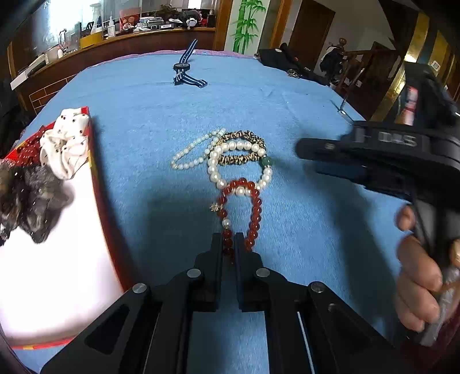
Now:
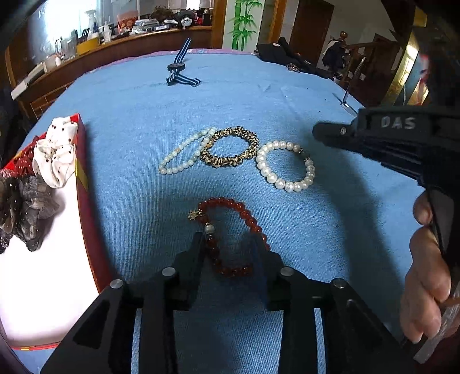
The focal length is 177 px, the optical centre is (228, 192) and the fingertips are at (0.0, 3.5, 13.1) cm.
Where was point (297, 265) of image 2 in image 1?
[301, 256]
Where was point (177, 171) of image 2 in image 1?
[189, 167]
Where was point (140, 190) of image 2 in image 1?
[154, 184]
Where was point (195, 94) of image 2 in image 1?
[201, 95]
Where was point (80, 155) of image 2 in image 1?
[91, 148]
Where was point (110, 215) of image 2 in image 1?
[124, 207]
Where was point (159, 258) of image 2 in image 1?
[176, 250]
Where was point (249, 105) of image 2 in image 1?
[253, 109]
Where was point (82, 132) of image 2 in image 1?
[90, 125]
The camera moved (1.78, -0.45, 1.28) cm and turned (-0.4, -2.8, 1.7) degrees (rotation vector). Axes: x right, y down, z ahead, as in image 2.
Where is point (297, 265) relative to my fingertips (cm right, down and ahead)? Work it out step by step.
In image 1: (301, 256)
Lens distortion: significant, but it mostly cancels in the depth
Corrected for the turn = (301, 256) rotated by (0.4, 2.8, -1.7) degrees = (313, 254)
Parallax in x = 313 − 297 = 16 px
Pixels from centre = 313 − 228 = 85 px
Depth = (focal length × move right − pixels from centre × move ahead) / parallax = (177 × 1.78 − 85 × 1.28) / 16 = (315.06 − 108.8) / 16 = 206.26 / 16 = 12.9 cm
Right of the camera ≈ 5.7 cm
Down from the camera ≈ 6.0 cm
From the fingertips = (right, down, depth) − fingertips = (5.7, 6.0, 12.9) − (0.0, 3.5, 13.1) = (5.7, 2.5, -0.2) cm
Would closing now pinch that exact spot? no
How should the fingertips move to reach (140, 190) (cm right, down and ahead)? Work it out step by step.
In image 1: (154, 184)
Lens distortion: too large to triangulate
Depth by eye ≈ 14.7 cm
Right of the camera ≈ -8.0 cm
Down from the camera ≈ -0.2 cm
From the fingertips = (right, down, depth) − fingertips = (-8.0, -0.2, 14.7) − (0.0, 3.5, 13.1) = (-8.0, -3.7, 1.6) cm
Would closing now pinch that exact spot? no
